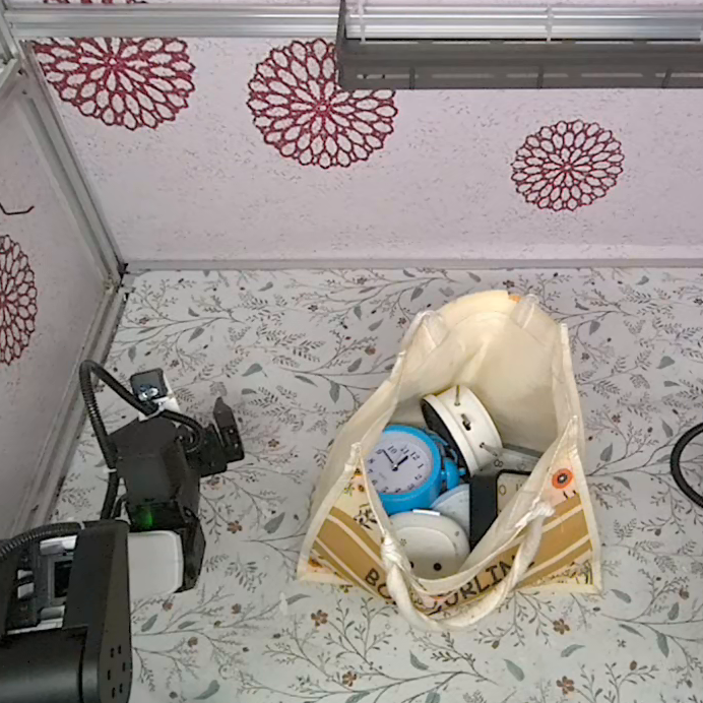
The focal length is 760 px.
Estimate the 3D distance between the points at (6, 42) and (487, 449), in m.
0.776
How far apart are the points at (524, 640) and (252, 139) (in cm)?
76.6
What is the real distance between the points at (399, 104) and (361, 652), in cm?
71.5
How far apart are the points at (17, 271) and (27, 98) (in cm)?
22.9
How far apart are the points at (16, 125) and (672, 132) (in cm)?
91.2
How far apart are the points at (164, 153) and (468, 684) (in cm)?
83.2
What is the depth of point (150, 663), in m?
0.842
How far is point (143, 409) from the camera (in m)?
0.788
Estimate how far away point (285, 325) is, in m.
1.159
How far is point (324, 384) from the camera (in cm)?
108.6
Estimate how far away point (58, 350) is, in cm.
113.0
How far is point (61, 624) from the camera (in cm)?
51.3
